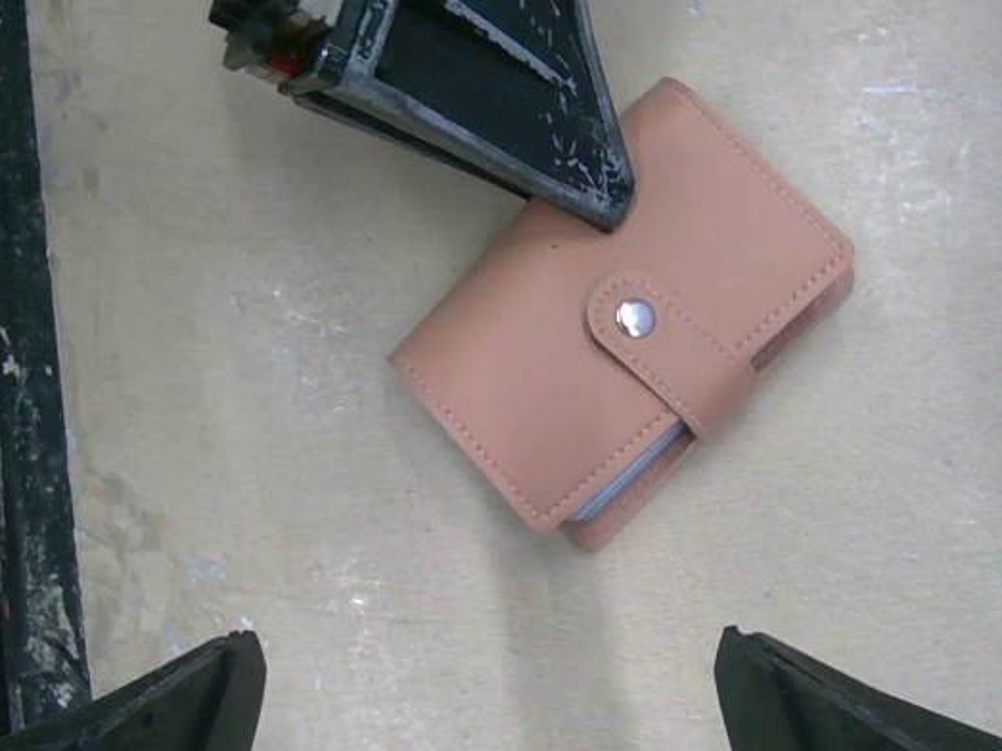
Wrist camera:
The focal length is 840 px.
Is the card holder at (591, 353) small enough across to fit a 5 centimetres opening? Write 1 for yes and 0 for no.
0
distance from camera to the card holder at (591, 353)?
I'd say 208 millimetres.
